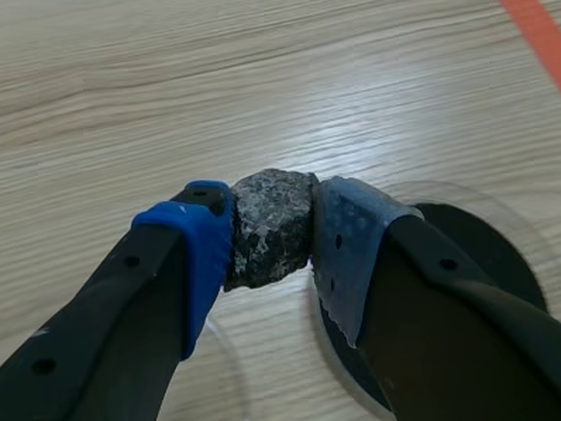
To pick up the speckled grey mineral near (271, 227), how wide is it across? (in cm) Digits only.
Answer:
1.9
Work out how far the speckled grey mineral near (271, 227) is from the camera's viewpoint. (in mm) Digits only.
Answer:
130
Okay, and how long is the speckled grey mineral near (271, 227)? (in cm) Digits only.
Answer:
2.8
